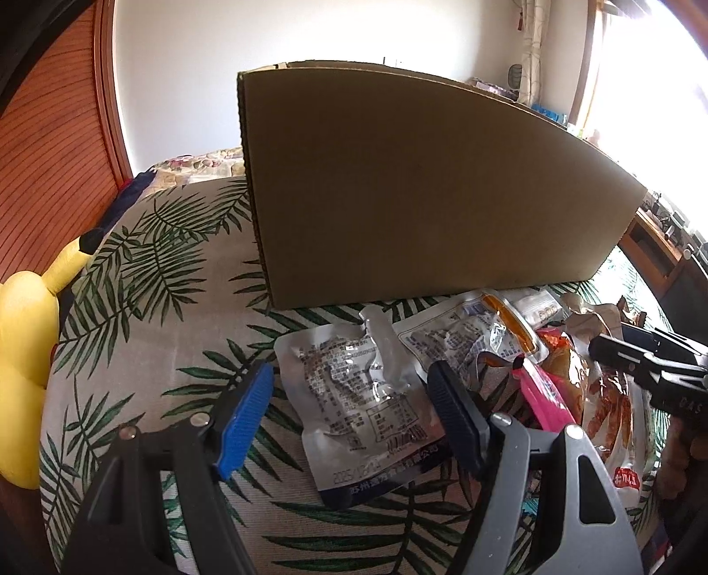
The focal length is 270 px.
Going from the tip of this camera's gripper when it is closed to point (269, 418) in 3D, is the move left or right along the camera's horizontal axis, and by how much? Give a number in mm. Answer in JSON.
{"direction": "left", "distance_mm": 38}

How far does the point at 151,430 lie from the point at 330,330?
0.11 metres

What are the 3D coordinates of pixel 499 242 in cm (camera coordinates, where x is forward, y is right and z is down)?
(13.6, 8.4, -2.9)

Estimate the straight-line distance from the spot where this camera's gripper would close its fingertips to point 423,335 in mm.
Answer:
43

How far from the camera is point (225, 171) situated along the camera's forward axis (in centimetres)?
81.0

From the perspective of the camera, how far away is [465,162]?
0.307 ft

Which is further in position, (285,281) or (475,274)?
(475,274)

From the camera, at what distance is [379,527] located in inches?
3.26

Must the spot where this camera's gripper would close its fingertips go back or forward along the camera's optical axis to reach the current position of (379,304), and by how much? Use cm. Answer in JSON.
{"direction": "forward", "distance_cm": 3.1}

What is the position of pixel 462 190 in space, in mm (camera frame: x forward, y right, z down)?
(105, 48, -45)

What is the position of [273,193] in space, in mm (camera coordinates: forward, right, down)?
(94, -30, -38)

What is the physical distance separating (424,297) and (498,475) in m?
0.13

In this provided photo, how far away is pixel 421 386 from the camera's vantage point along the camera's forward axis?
116 millimetres

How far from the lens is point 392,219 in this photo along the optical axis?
0.373 feet

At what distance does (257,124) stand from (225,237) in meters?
0.14

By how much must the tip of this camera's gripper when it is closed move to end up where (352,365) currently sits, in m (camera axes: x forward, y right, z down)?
(-0.016, 0.000, -0.004)

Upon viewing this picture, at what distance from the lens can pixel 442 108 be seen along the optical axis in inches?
2.93

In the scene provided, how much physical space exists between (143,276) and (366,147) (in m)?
0.18

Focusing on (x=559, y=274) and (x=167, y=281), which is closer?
(x=167, y=281)

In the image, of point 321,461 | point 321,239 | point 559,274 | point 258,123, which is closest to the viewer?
point 258,123

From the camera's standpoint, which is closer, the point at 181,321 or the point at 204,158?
the point at 181,321

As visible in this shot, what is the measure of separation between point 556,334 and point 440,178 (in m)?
0.12

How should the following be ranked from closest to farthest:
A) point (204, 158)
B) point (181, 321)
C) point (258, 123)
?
point (258, 123) < point (181, 321) < point (204, 158)

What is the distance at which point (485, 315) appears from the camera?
0.484 ft

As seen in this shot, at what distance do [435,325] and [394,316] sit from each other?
2.4 cm

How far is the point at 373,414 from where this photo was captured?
0.341 feet

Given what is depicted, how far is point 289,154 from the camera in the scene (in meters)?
0.08
